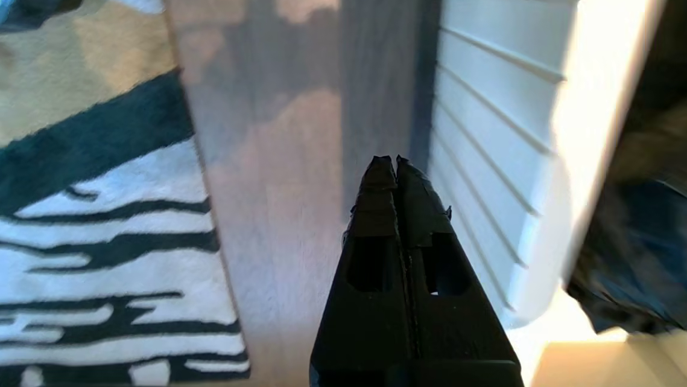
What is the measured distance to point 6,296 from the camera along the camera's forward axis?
665 mm

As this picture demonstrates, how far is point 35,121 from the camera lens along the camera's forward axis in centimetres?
53.1

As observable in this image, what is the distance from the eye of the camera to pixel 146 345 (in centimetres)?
71.9

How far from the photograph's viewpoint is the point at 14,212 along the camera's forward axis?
59.4 centimetres

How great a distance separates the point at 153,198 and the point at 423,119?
16.09 inches

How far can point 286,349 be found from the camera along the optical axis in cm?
74.5

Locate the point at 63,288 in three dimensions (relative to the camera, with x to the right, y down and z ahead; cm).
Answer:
(-46.5, 15.9, 65.8)

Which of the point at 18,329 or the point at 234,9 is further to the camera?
the point at 18,329

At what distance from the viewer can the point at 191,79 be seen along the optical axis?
19.92 inches

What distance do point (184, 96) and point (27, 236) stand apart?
35.4 centimetres

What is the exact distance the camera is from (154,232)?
0.607m

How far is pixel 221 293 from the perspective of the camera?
67.2cm

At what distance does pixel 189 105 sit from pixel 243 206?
164mm

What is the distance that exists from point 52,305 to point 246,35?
571mm

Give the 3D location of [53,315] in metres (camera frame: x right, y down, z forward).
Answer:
(-0.501, 0.211, 0.683)

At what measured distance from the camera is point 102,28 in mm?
478

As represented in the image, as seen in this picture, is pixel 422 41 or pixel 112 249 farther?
pixel 112 249

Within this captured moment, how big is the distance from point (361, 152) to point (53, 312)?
599mm

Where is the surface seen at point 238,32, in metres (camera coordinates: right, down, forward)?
(-0.129, -0.199, 0.483)

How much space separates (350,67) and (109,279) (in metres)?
0.518

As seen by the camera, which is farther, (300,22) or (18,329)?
(18,329)
